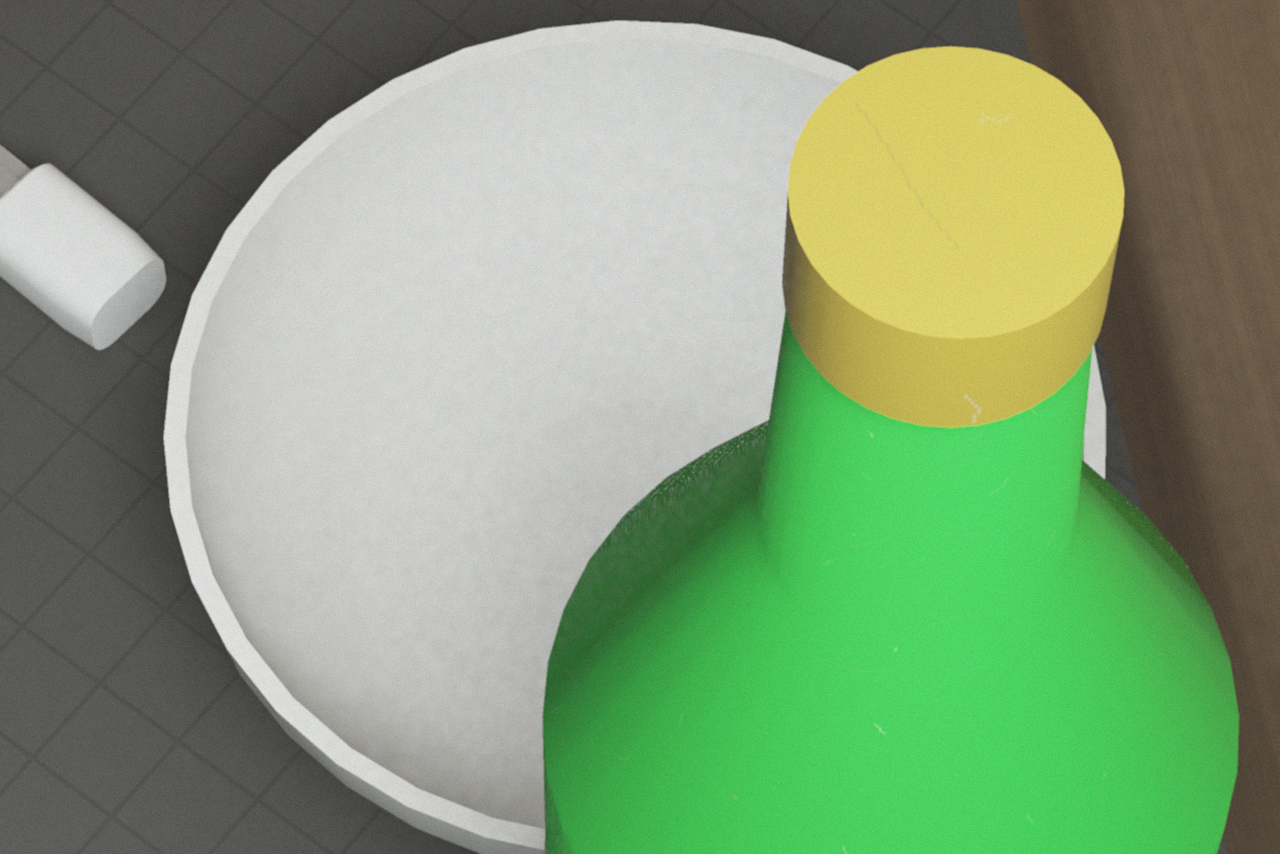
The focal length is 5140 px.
**Question:** Of the spot at <1034, 763> and the spot at <685, 244>, which lies nearer to the camera?
**Answer:** The spot at <1034, 763>.

**Question:** Distance, the spot at <1242, 716> to the spot at <685, 244>, in centimetres?
**Answer:** Approx. 11.8 centimeters.

**Question:** How far are the spot at <41, 93> and the spot at <1234, 841> from each other, in centimetres?
**Answer:** Approx. 22.3 centimeters.

**Question:** How far from the camera would you say the spot at <1234, 841> is, in centimetres?
**Answer:** Approx. 74.7 centimeters.

**Question:** What's the z-distance of the spot at <371, 357> from the camera, in centimetres?
**Answer:** Approx. 77.3 centimeters.

**Question:** If you stretched a string from the spot at <1034, 763> straight to the spot at <371, 357>, how long would it be, in centimetres?
**Answer:** Approx. 26.8 centimeters.

